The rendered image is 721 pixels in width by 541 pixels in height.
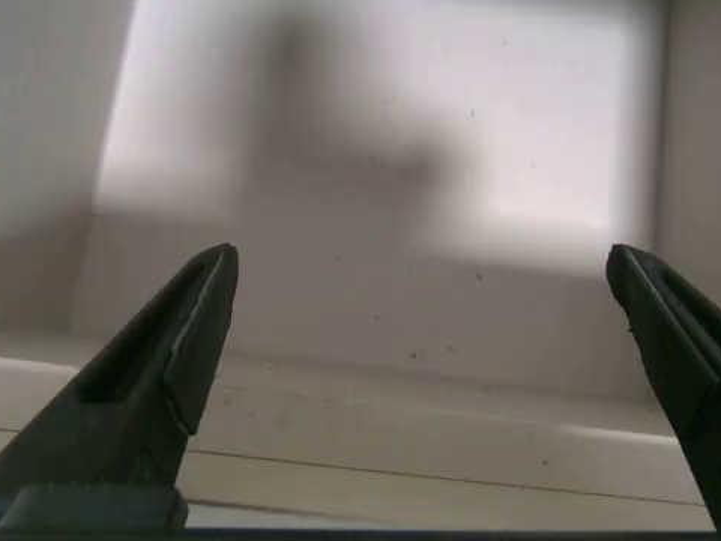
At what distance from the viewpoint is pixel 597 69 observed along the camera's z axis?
0.886 ft

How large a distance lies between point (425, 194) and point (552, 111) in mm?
86

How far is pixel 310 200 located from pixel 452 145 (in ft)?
0.278

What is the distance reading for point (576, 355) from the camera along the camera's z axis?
26.6cm

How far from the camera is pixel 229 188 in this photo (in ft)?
0.888

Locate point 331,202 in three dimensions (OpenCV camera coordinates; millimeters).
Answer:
(-16, -38, 271)

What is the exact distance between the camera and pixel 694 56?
0.256 metres

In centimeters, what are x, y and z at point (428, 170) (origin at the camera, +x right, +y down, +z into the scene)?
(3.8, -5.6, 27.1)

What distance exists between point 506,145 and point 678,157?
0.315 feet

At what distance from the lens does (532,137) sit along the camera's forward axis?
27.0 centimetres

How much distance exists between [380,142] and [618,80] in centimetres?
14.0

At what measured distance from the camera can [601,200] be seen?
0.270m

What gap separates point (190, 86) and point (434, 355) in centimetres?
19.8

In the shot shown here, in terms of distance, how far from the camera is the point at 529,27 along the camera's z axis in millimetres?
269

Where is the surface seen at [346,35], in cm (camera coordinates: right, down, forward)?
(-0.8, -12.9, 26.9)

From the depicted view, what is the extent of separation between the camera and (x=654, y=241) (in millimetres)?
274

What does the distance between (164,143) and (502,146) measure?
0.608ft

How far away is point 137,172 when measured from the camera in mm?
272
